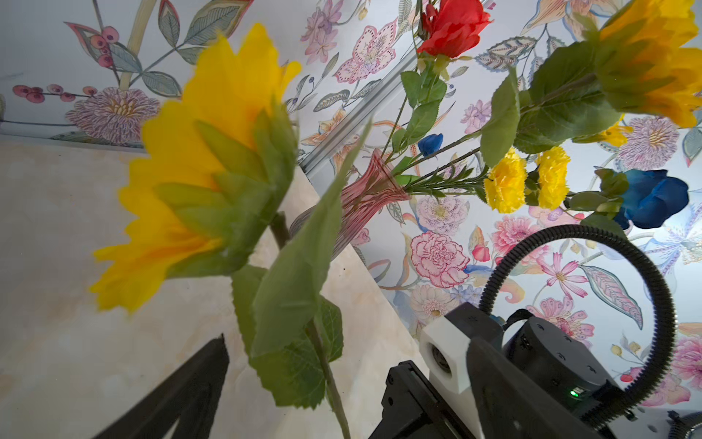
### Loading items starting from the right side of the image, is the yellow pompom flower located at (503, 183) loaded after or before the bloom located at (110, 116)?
before

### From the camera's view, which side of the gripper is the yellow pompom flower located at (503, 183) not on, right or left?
left

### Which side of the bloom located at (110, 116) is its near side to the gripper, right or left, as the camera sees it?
right

